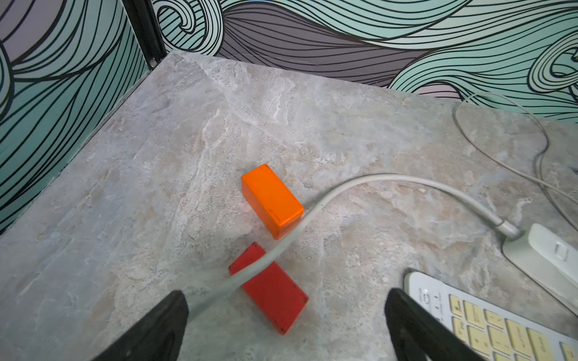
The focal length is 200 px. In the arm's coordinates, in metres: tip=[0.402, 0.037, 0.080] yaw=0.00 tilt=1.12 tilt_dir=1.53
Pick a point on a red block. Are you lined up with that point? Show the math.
Red block: pixel (275, 307)
Spot straight below the gripper: (277, 315)
Error right in the image ≈ -0.001 m
Error up in the image ≈ 0.005 m
Image right, in the arm's axes = (cos(yaw), sin(yaw)) = (cos(0.00), sin(0.00)) = (1.000, 0.000)
Image up, in the arm's axes = (-sin(yaw), cos(yaw)) = (0.000, 1.000)
Move = error right × image right + error up × image up = -0.001 × (1.000, 0.000) + 0.005 × (0.000, 1.000) = (-0.001, 0.005) m
Target = tip + move = (0.402, 0.037) + (-0.001, 0.005) = (0.401, 0.042) m
Distance to move = √((-0.001)² + 0.005²) = 0.005 m
Lined up (within 0.02 m)? 0.005 < 0.02, so yes
